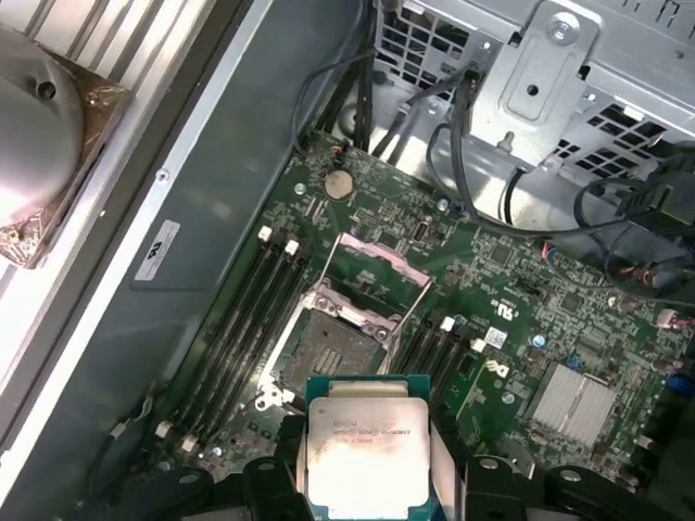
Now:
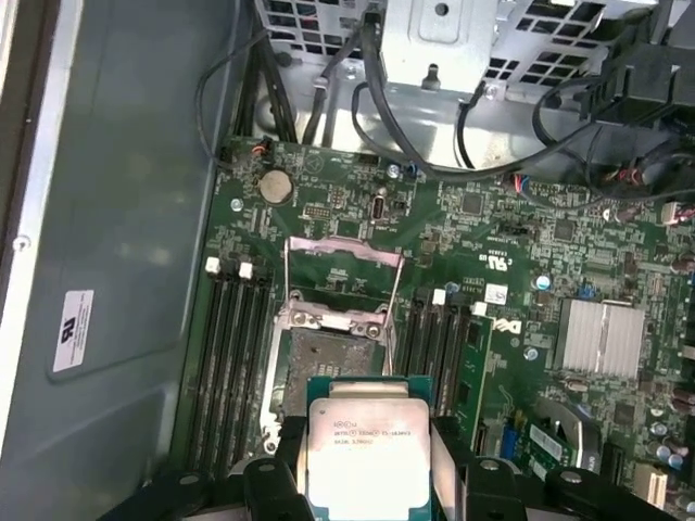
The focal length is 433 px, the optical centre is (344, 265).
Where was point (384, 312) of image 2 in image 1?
[396, 321]
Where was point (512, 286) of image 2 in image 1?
[511, 335]
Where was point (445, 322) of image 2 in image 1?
[444, 347]
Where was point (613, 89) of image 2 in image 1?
[650, 200]
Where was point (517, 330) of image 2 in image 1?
[503, 374]
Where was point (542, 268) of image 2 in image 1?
[541, 329]
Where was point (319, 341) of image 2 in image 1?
[332, 328]
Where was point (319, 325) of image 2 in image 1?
[337, 314]
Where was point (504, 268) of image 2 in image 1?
[509, 318]
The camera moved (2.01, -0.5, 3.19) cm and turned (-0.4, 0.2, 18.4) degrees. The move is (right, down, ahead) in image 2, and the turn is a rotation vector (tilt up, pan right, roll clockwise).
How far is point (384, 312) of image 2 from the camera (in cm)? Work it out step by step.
Same point in image 1: (396, 321)
Lens distortion: small
Without the rotation = (396, 321) rotated by (0.4, -0.2, -18.4) degrees = (409, 299)
Parallax in x = 409 − 384 = 25 px
Pixels from centre = 409 − 344 = 65 px
Depth = (focal length × move right − pixels from centre × move ahead) / parallax = (433 × 2.01 − 65 × 3.19) / 25 = (870.33 − 207.35) / 25 = 662.98 / 25 = 26.5 cm
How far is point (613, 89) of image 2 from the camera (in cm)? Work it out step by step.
Same point in image 1: (650, 200)
Lens distortion: small
Without the rotation = (650, 200) rotated by (0.4, -0.2, -18.4) degrees = (612, 104)
Parallax in y = 104 − 89 = 15 px
Pixels from centre = 104 − 265 = -161 px
Depth = (focal length × move down − pixels from centre × move ahead) / parallax = (433 × (-0.5) − (-161) × 3.19) / 15 = (-216.5 − (-513.59)) / 15 = 297.09 / 15 = 19.8 cm
